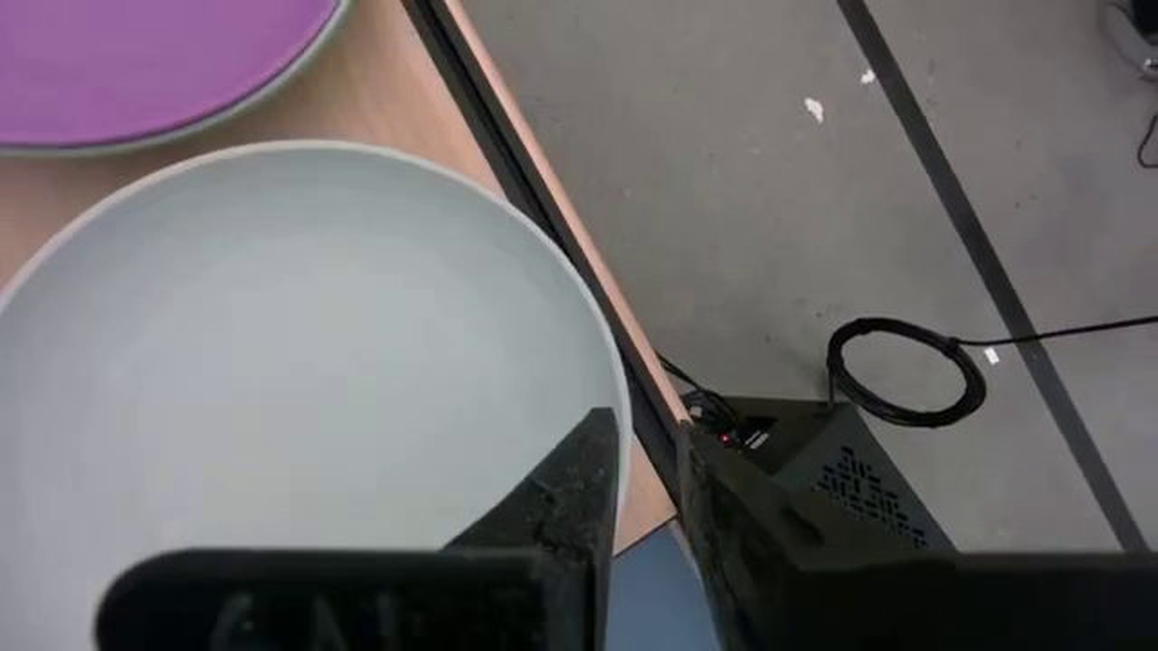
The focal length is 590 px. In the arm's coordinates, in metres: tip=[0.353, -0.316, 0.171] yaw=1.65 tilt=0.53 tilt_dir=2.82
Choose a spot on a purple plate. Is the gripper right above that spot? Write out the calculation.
Purple plate: pixel (122, 69)
Where the gripper would land: (540, 414)
Offset right in the image ~ -0.146 m
Offset up in the image ~ 0.116 m
Image right, in the arm's axes = (cos(yaw), sin(yaw)) = (cos(1.65), sin(1.65)) = (-0.079, 0.997)
Image up, in the arm's axes = (-sin(yaw), cos(yaw)) = (-0.997, -0.079)
Move = offset right * image right + offset up * image up = -0.146 * (-0.079, 0.997) + 0.116 * (-0.997, -0.079) = (-0.104, -0.155) m
New position = tip + move = (0.353, -0.316) + (-0.104, -0.155) = (0.249, -0.471) m
Length of the move = sqrt((-0.104)**2 + (-0.155)**2) = 0.187 m
Lined up (within 0.02 m)? 0.187 >= 0.02, so no
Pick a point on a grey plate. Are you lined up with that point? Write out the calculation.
Grey plate: pixel (308, 346)
Where the gripper would land: (540, 414)
Offset right in the image ~ -0.084 m
Offset up in the image ~ 0.025 m
Image right, in the arm's axes = (cos(yaw), sin(yaw)) = (cos(1.65), sin(1.65)) = (-0.079, 0.997)
Image up, in the arm's axes = (-sin(yaw), cos(yaw)) = (-0.997, -0.079)
Move = offset right * image right + offset up * image up = -0.084 * (-0.079, 0.997) + 0.025 * (-0.997, -0.079) = (-0.018, -0.086) m
New position = tip + move = (0.353, -0.316) + (-0.018, -0.086) = (0.335, -0.402) m
Length of the move = sqrt((-0.018)**2 + (-0.086)**2) = 0.088 m
Lined up (within 0.02 m)? 0.088 >= 0.02, so no
